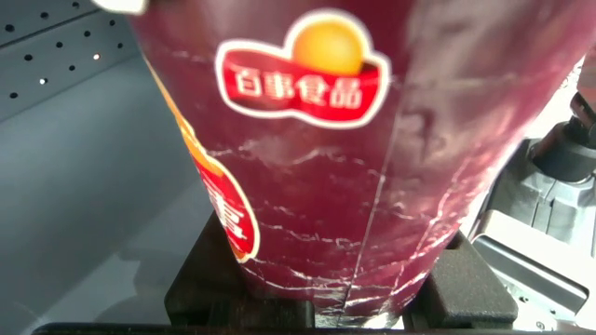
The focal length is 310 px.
### What is the distance between the camera and pixel (60, 221)?
~19.4 centimetres

### How far off is pixel (487, 247) from whoever took this picture?
~41.6 centimetres

### In three-dimensional space, how far apart are pixel (167, 196) and pixel (115, 71)?
~16.6 centimetres

### What distance is pixel (115, 71) from the camera at?
~30.0 centimetres

